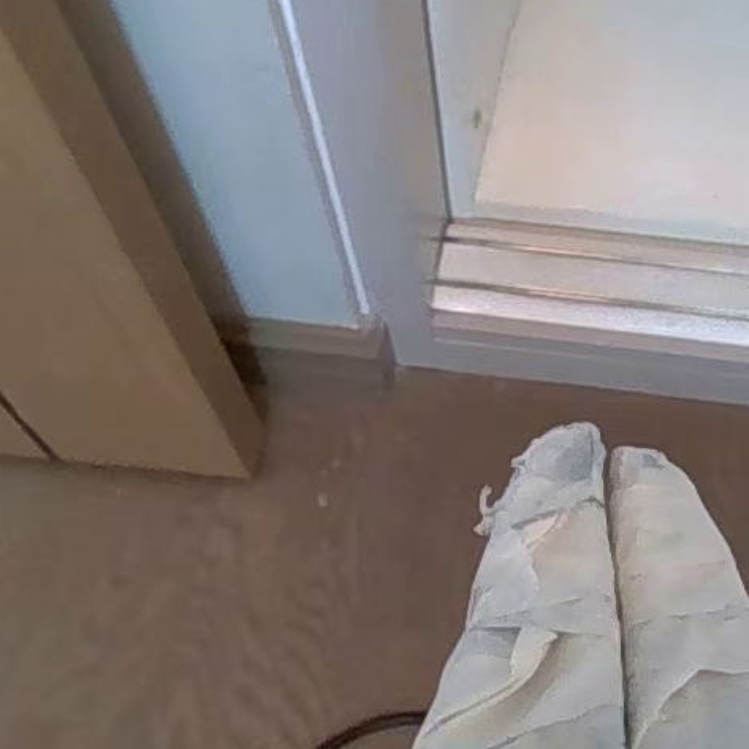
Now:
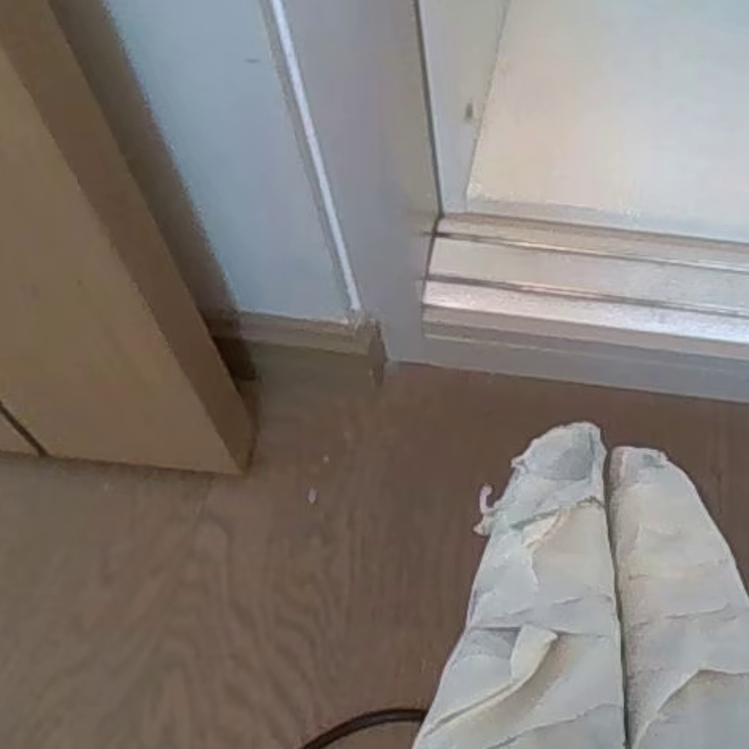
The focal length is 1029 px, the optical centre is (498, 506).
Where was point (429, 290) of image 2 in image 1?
[438, 295]
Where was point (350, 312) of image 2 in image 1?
[360, 317]
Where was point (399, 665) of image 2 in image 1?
[410, 669]
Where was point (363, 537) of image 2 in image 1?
[372, 541]
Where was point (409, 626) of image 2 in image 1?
[418, 629]
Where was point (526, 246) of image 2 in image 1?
[535, 250]
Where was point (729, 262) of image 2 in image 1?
[737, 265]
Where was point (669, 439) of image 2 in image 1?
[674, 441]
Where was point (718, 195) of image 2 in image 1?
[726, 199]
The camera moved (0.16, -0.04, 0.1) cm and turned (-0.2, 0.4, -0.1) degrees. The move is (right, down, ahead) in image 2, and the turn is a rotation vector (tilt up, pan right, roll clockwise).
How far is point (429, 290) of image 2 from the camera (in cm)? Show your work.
In image 1: (438, 295)
Lens distortion: small
With the camera's turn undone = (438, 295) rotated by (0.2, -0.4, 0.1) degrees = (431, 291)
Parallax in x = 431 - 429 = 2 px, too small to triangulate
Estimated depth ≈ 78.4 cm
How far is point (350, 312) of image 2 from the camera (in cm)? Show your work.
In image 1: (360, 317)
Lens distortion: small
With the camera's turn undone = (360, 317) rotated by (0.2, -0.4, 0.1) degrees = (353, 313)
Parallax in x = 353 - 350 = 3 px, too small to triangulate
Estimated depth ≈ 75.4 cm
